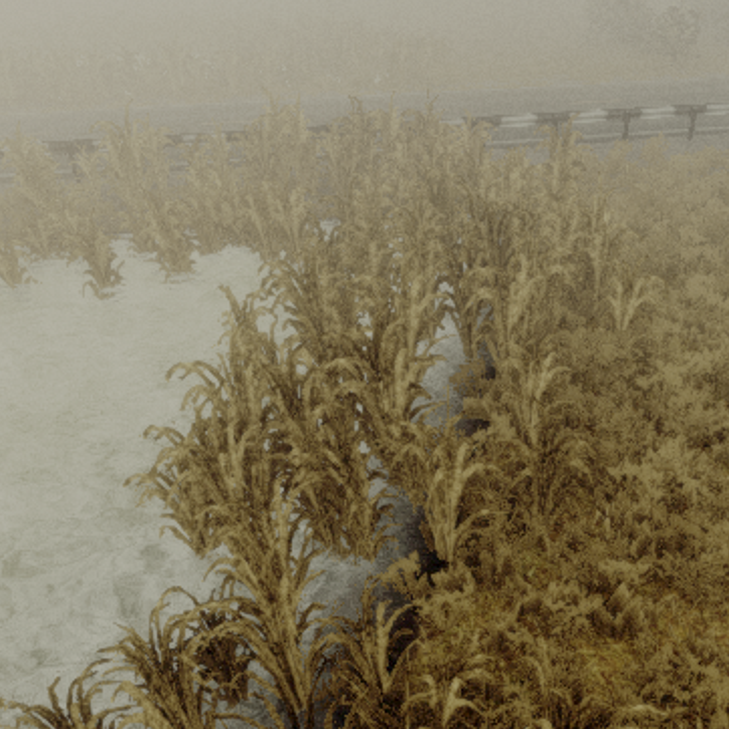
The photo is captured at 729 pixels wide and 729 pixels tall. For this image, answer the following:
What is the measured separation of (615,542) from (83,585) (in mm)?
5137

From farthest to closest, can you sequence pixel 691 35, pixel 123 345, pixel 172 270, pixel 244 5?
pixel 244 5
pixel 691 35
pixel 172 270
pixel 123 345

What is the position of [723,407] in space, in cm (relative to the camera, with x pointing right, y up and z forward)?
(420, -50, 714)

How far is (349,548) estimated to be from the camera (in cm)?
652

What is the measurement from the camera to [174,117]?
20488 millimetres

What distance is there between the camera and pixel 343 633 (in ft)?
14.8

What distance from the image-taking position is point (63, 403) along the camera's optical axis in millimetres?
9781

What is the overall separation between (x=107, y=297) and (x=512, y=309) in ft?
24.6

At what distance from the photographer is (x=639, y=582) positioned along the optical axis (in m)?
5.52

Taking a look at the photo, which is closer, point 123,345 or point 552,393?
point 552,393

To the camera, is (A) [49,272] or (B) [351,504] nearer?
(B) [351,504]

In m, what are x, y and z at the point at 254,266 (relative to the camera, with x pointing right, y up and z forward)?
(-2.15, 1.98, 13.22)

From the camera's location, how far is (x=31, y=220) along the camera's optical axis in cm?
1351

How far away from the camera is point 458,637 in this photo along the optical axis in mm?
5485

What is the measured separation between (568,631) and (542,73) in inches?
1044

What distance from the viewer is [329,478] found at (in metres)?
5.77

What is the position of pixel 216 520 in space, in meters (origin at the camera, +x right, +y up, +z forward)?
(-1.39, -1.50, 6.41)

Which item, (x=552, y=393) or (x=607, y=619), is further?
(x=552, y=393)

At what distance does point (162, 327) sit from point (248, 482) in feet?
18.3

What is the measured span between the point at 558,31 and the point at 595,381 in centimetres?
3469

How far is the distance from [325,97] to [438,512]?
20.4 metres

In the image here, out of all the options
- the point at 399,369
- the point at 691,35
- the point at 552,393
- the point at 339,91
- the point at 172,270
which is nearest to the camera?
the point at 399,369

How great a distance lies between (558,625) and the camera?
528 centimetres
